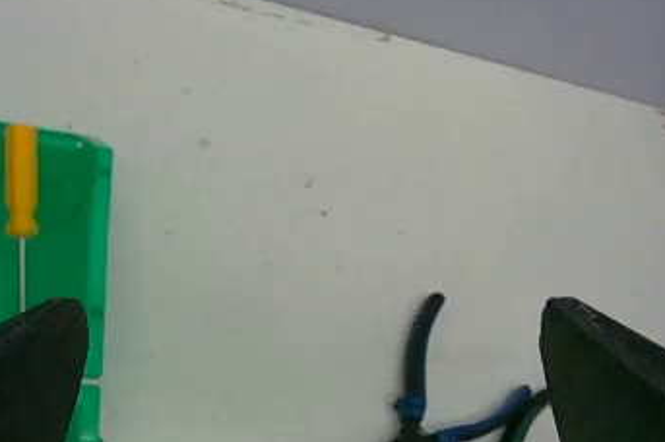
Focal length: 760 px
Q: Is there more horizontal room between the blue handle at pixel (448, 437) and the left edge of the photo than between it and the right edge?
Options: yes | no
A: yes
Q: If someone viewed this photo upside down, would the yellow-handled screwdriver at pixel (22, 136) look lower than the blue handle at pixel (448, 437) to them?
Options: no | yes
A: yes
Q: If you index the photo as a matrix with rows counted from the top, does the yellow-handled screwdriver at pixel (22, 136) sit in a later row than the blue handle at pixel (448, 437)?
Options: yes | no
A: no
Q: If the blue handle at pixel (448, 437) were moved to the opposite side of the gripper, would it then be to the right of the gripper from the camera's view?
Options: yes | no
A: no
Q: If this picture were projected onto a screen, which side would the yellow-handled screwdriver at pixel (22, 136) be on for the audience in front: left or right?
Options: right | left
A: left
